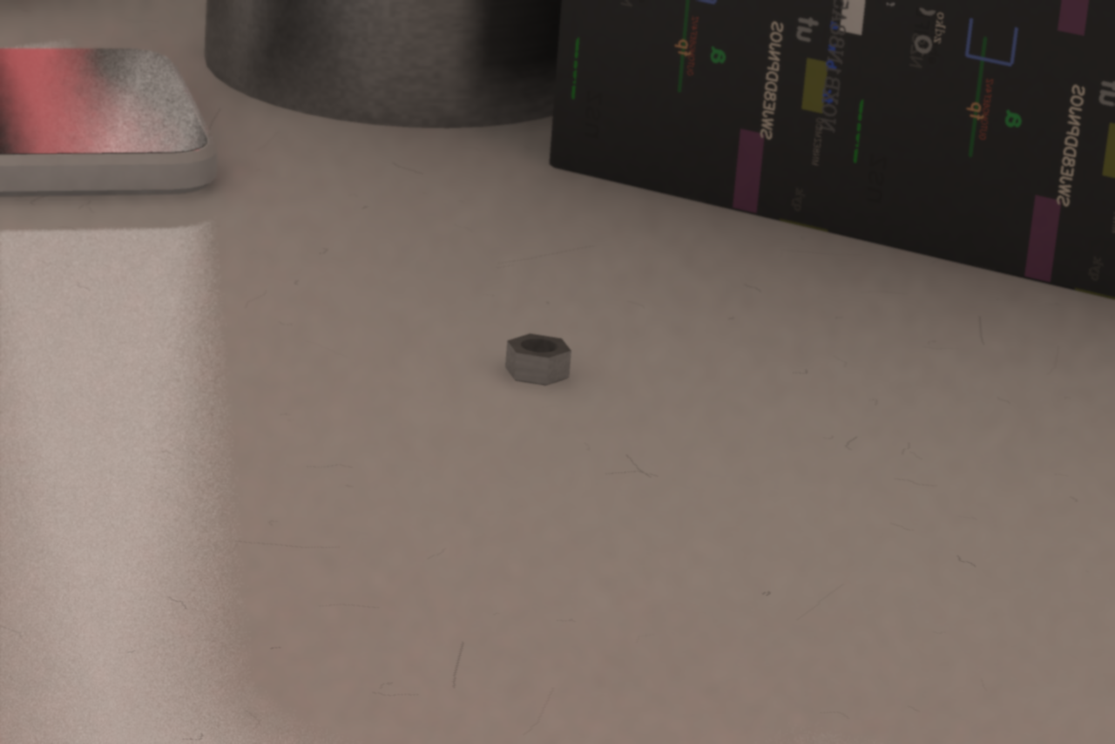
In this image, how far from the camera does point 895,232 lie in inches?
25.48

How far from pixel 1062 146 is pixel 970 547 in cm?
12.6

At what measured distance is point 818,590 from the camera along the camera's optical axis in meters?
0.506

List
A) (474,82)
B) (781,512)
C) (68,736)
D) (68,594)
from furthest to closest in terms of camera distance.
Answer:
1. (474,82)
2. (781,512)
3. (68,594)
4. (68,736)

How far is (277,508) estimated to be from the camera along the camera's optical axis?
20.42 inches

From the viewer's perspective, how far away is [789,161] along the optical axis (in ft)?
2.142

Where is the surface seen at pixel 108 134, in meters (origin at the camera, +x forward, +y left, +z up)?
(0.651, 0.085, 0.045)

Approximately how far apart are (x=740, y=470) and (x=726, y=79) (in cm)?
13.0

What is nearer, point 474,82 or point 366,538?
point 366,538

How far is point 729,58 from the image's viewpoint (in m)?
0.652

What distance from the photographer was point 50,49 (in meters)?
0.698

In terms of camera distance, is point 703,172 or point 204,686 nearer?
point 204,686

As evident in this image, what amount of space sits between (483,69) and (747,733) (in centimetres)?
25.9

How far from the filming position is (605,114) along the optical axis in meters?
0.668

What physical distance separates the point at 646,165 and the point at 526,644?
0.662 ft

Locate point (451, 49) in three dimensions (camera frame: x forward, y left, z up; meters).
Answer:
(0.690, 0.021, 0.065)

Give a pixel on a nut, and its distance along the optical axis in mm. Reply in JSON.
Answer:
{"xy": [537, 359], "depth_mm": 571}

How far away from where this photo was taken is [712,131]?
0.658 m
